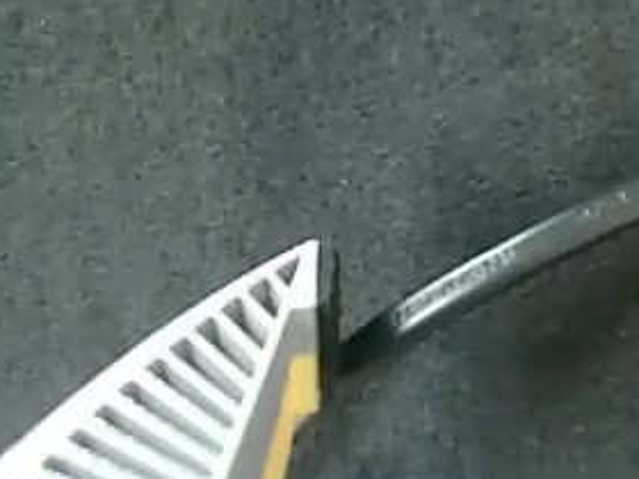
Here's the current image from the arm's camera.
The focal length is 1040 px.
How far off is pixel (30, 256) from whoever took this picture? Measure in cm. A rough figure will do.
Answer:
about 15 cm
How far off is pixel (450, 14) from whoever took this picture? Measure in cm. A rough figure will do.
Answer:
about 13 cm
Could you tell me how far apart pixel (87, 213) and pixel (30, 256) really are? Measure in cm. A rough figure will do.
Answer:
about 1 cm
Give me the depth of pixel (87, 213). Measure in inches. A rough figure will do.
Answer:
about 6 in
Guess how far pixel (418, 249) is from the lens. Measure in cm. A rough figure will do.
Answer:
about 13 cm
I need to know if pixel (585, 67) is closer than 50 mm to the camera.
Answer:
no
